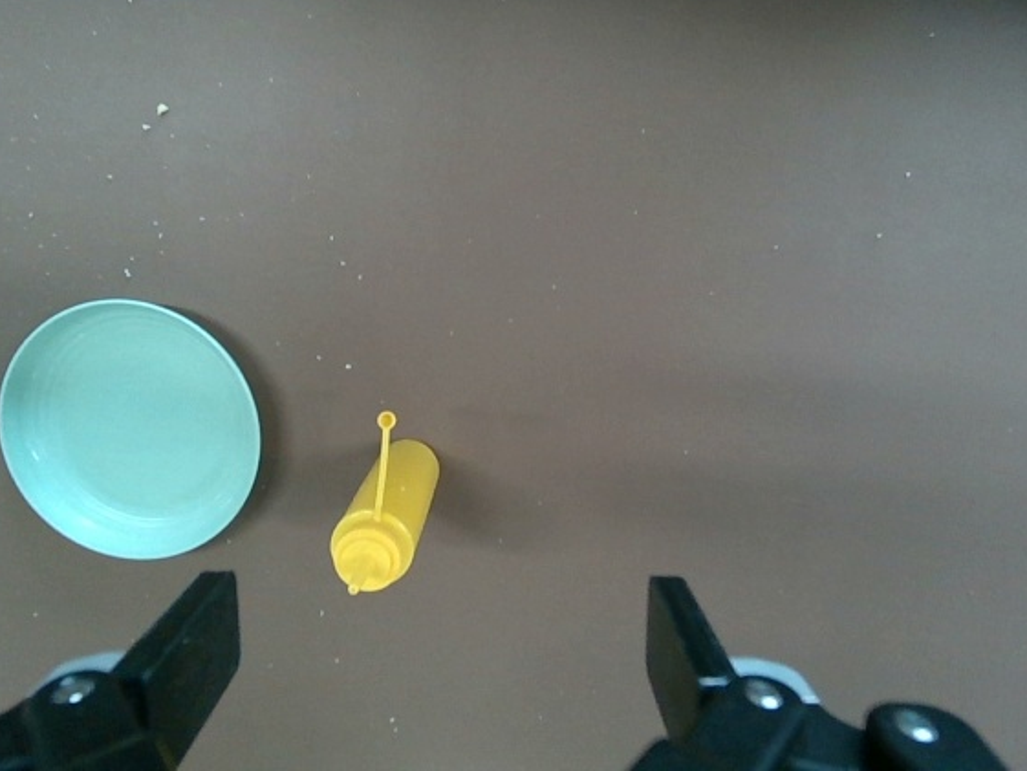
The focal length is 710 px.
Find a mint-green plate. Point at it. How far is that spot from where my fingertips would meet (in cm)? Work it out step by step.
Where the fingertips would meet: at (450, 592), depth ≈ 16.4 cm
Mint-green plate: at (129, 423), depth ≈ 53.8 cm
Forward = object depth - fingertip depth = 53.8 - 16.4 = 37.4 cm
Right of the fingertips ≈ -27.1 cm
Down from the fingertips ≈ 0.8 cm
Distance = sqrt(forward^2 + right^2 + down^2) = sqrt(37.4^2 + (-27.1)^2 + 0.8^2) = 46.2 cm
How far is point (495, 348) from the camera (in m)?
0.525
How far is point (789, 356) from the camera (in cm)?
51.8
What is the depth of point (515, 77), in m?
0.495
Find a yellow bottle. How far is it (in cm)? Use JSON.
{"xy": [379, 528], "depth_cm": 39.6}
